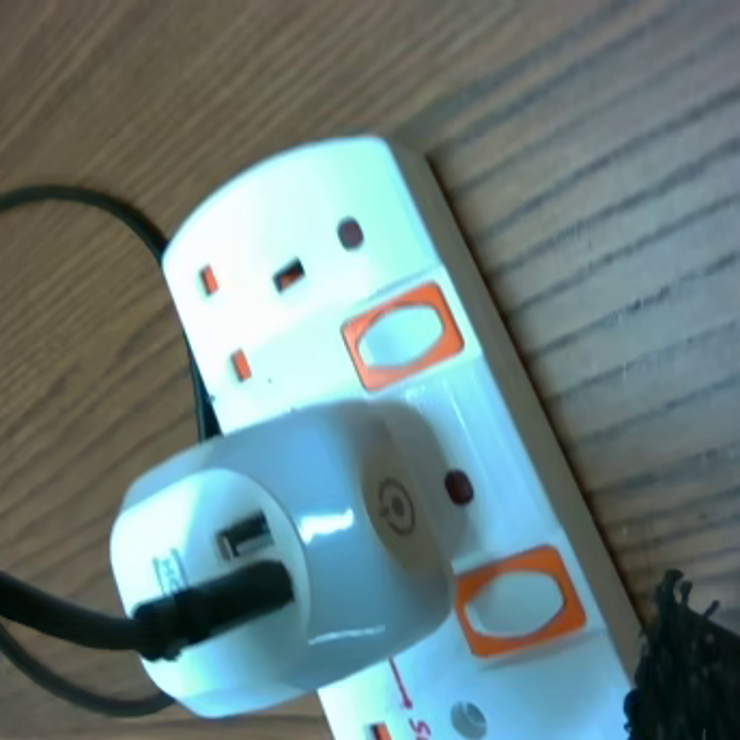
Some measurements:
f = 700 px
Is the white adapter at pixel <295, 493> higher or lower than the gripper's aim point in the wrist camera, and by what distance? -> Up: 8 mm
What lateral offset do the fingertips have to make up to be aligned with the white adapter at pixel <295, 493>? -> Left: 2 mm
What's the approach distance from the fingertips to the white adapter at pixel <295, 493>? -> Roughly 24 mm
